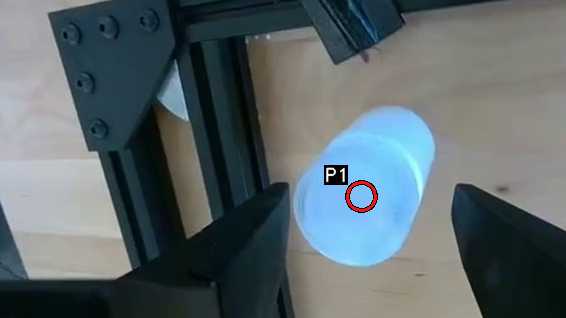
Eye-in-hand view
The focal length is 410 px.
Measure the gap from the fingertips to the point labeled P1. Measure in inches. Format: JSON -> {"result_in": 0.2}
